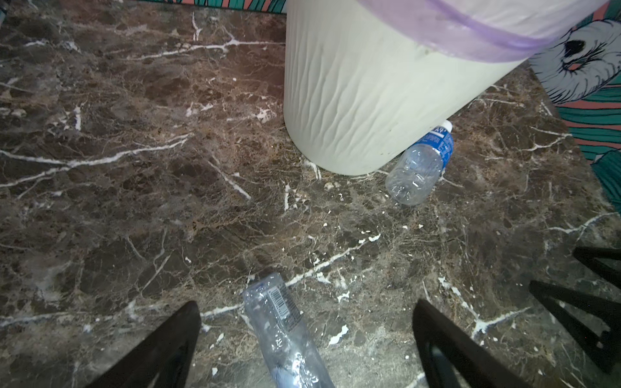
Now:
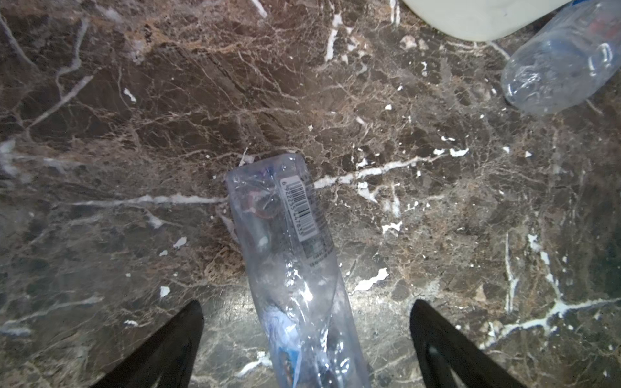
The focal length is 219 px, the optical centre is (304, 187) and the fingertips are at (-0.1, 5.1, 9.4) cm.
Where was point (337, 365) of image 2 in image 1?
out of view
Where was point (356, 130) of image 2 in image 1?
[309, 243]
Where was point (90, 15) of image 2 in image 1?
[167, 225]
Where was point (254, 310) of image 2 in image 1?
[268, 372]
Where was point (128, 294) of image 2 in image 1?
[195, 377]
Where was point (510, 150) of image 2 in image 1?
[408, 227]
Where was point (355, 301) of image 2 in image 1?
[330, 352]
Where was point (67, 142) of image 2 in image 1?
[159, 294]
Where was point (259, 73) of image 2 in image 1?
[251, 228]
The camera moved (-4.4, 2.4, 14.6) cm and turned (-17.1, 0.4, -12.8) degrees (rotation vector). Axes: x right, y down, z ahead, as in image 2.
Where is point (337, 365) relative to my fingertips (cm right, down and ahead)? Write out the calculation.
Match in image 1: out of view, so can't triangulate
Depth ≈ 11.8 cm
Right of the camera ≈ 1.8 cm
Down from the camera ≈ 9.0 cm
From the fingertips = (right, down, depth) - fingertips = (1.8, 9.0, 11.8) - (-0.1, 5.1, 9.4) = (1.9, 3.9, 2.4) cm
Would the fingertips close on that exact spot? no
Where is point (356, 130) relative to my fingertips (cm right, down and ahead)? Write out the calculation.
Match in image 1: (309, 243)
Lens distortion: small
Without the rotation = (309, 243) rotated by (17.1, -0.4, 12.8) degrees = (302, 177)
Disparity in x = 302 - 356 = -54 px
Pixels from centre = 302 - 304 = -2 px
Depth = (focal length · move right - pixels from centre · move ahead) / disparity = (219 · (-4.4) - (-2) · 14.6) / (-54) = (-963.6 - (-29.2)) / (-54) = -934.4 / (-54) = 17.3 cm
Right of the camera ≈ 4.1 cm
Down from the camera ≈ -4.2 cm
From the fingertips = (right, down, depth) - fingertips = (4.1, -4.2, 17.3) - (-0.1, 5.1, 9.4) = (4.2, -9.3, 7.9) cm
Would the fingertips close on that exact spot? no
